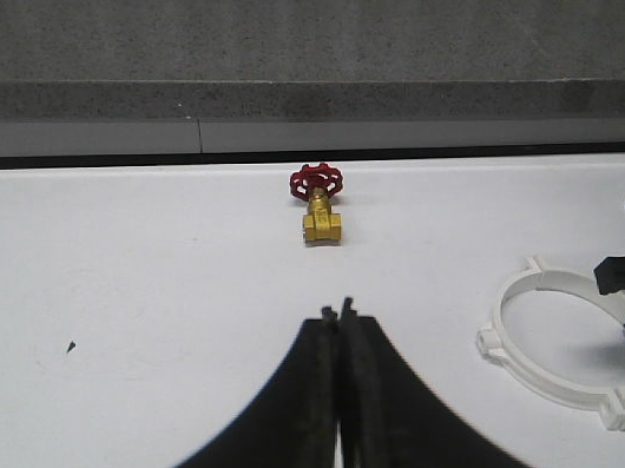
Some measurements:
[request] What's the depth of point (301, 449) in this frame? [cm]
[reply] 7.6 cm
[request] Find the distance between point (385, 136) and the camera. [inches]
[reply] 24.5 in
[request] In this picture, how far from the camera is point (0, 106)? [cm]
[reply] 55.4 cm
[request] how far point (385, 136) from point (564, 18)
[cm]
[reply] 29.3 cm
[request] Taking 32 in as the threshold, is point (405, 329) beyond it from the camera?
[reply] Nope
